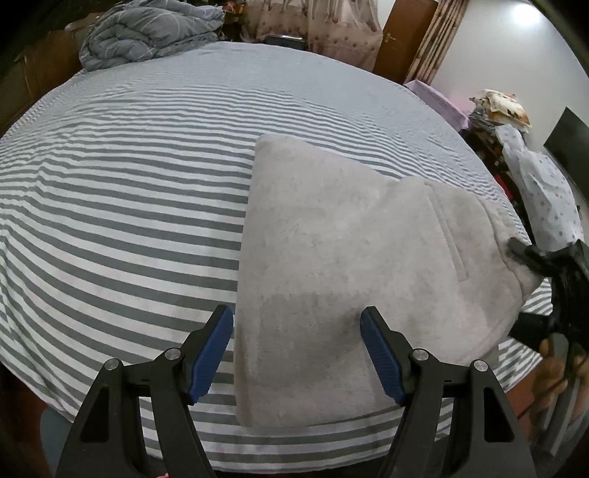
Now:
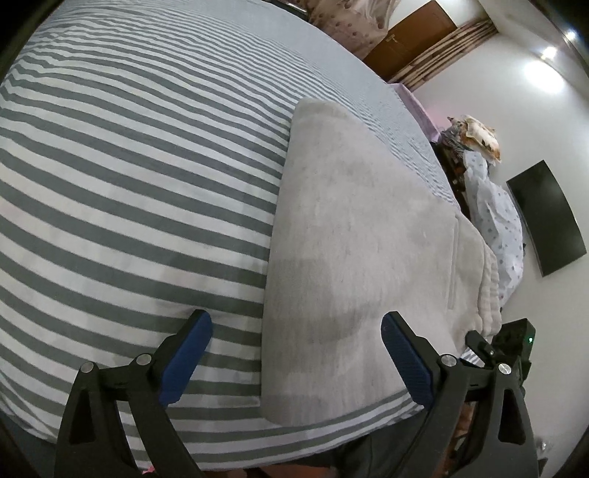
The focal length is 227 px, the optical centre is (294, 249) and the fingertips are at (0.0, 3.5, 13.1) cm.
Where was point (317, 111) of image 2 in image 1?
[271, 147]
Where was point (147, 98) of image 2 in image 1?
[150, 182]
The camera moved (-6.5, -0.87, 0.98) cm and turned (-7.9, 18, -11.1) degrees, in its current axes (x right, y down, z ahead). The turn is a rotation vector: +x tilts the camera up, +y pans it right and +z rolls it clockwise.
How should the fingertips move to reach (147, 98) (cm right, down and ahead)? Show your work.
In image 1: (150, 182)
Lens distortion: significant, but it mostly cancels in the depth
Corrected for the turn = (150, 182) rotated by (7.9, -18, 11.1) degrees = (30, 70)
Disparity in x = 30 - 147 = -117 px
Pixels from centre = 30 - 294 = -264 px
Depth = (focal length · move right - pixels from centre · move ahead) / disparity = (227 · (-6.5) - (-264) · 0.98) / (-117) = (-1475.5 - (-258.72)) / (-117) = -1216.78 / (-117) = 10.4 cm
Right of the camera ≈ -10.0 cm
Down from the camera ≈ -10.3 cm
From the fingertips = (right, down, depth) - fingertips = (-10.0, -10.3, 10.4) - (0.0, 3.5, 13.1) = (-10.0, -13.8, -2.7) cm
Between the fingers? no
